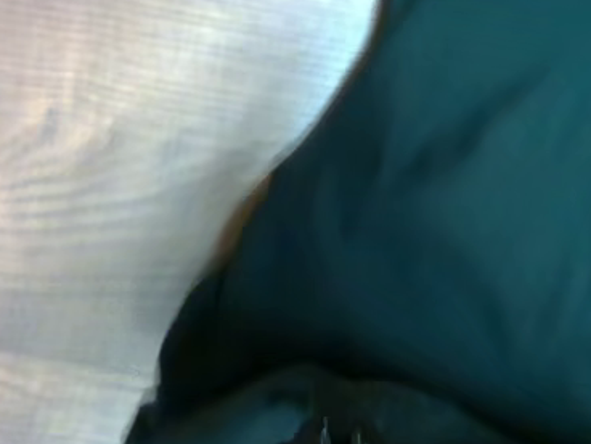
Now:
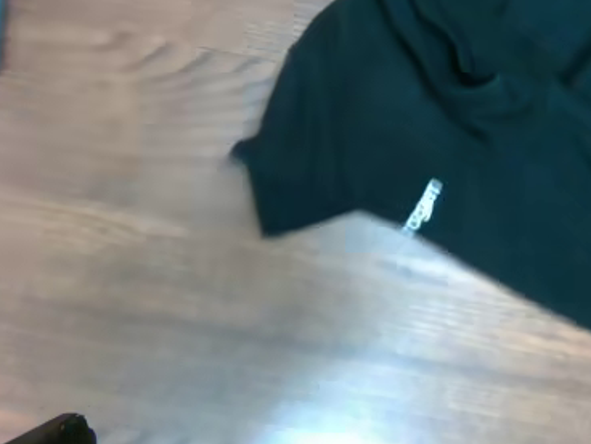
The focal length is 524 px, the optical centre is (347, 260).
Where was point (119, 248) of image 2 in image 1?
[3, 409]
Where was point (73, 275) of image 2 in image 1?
out of view
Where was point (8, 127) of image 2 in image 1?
out of view
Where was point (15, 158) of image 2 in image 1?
out of view
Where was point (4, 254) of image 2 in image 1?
out of view
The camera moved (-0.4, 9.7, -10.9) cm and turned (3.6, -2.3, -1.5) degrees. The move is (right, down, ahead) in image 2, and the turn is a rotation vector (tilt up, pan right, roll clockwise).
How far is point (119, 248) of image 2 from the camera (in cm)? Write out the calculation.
Same point in image 1: (3, 409)
Lens distortion: small
Corrected for the turn = (3, 409) rotated by (-3.6, 2.3, 1.5) degrees = (22, 432)
Disparity in y = 432 - 248 = 184 px
Pixels from centre = 432 - 260 = 172 px
Depth = (focal length * move down - pixels from centre * move ahead) / disparity = (524 * 9.7 - 172 * (-10.9)) / 184 = (5082.8 - (-1874.8)) / 184 = 6957.6 / 184 = 37.8 cm
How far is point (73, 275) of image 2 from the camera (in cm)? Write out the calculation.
Same point in image 1: out of view, so can't triangulate
Depth ≈ 37.8 cm
